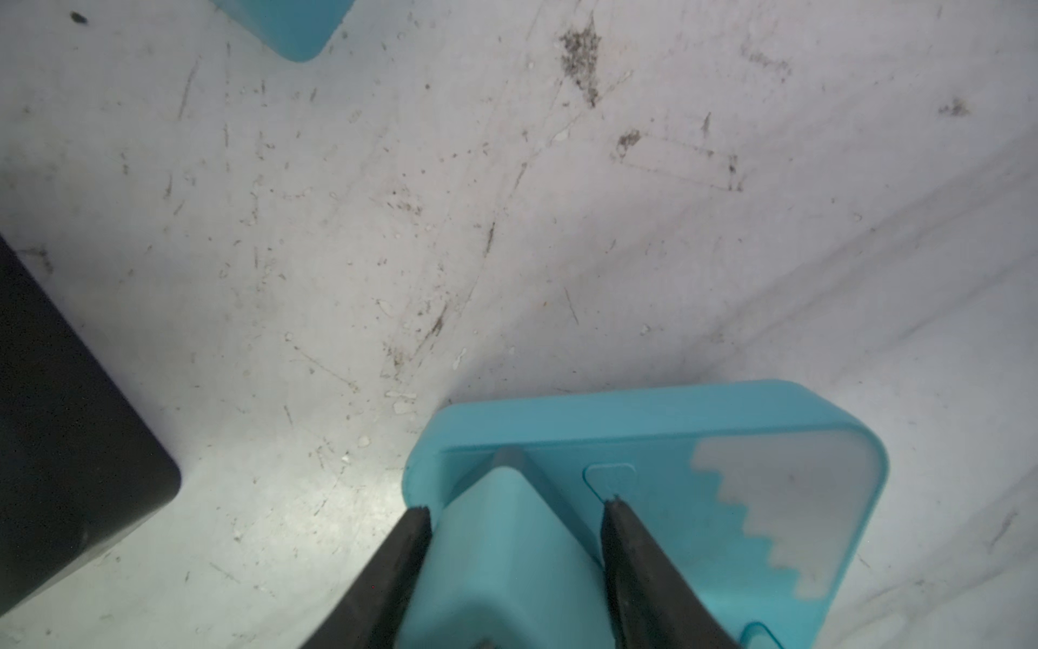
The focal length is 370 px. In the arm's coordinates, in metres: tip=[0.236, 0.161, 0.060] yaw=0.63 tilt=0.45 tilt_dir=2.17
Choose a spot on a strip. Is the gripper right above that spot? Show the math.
Strip: pixel (673, 428)
Going straight down, the gripper lands at: (506, 451)
Gap right in the image ≈ 0.045 m
Gap up in the image ≈ 0.021 m
Image right, in the arm's axes = (cos(yaw), sin(yaw)) = (cos(0.63), sin(0.63)) = (0.808, 0.589)
Image up, in the arm's axes = (-sin(yaw), cos(yaw)) = (-0.589, 0.808)
Move = gap right × image right + gap up × image up = 0.045 × (0.808, 0.589) + 0.021 × (-0.589, 0.808) = (0.024, 0.043) m
Target = tip + move = (0.236, 0.161) + (0.024, 0.043) = (0.260, 0.204) m
Distance to move = √(0.024² + 0.043²) = 0.049 m
Lined up (within 0.02 m)? 0.049 ≥ 0.02, so no
